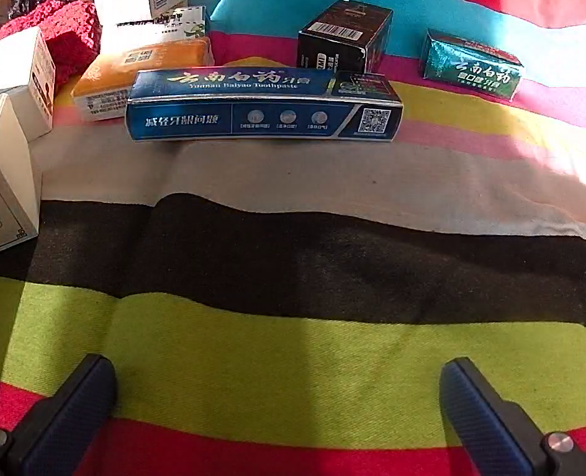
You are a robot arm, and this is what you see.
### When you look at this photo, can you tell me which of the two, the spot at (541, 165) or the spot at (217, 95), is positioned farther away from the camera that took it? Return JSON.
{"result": "spot at (541, 165)"}

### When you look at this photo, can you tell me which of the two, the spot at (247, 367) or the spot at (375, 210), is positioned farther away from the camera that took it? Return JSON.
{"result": "spot at (375, 210)"}

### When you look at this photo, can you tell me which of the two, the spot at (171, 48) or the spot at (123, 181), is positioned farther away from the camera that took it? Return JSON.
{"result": "spot at (171, 48)"}

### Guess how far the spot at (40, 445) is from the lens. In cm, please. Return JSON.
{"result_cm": 6.2}

